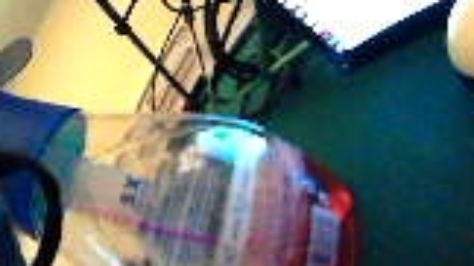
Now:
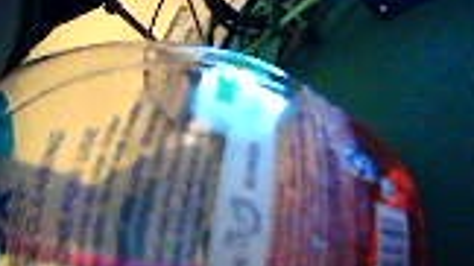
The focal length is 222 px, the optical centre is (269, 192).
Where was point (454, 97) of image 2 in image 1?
[383, 137]
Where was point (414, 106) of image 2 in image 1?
[356, 143]
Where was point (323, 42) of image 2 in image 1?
[302, 83]
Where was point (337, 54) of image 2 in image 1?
[312, 98]
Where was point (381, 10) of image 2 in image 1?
[343, 66]
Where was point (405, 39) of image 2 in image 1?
[358, 91]
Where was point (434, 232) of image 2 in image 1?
[363, 229]
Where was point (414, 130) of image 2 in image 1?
[354, 160]
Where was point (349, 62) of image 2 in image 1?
[319, 106]
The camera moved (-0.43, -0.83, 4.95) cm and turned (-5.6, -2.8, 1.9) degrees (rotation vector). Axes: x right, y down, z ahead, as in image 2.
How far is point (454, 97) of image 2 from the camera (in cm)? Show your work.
In image 1: (383, 137)
Lens distortion: too large to triangulate
Depth by eye: about 7.5 cm
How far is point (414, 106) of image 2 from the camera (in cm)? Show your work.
In image 1: (356, 143)
Lens distortion: too large to triangulate
Depth by eye: about 9.4 cm
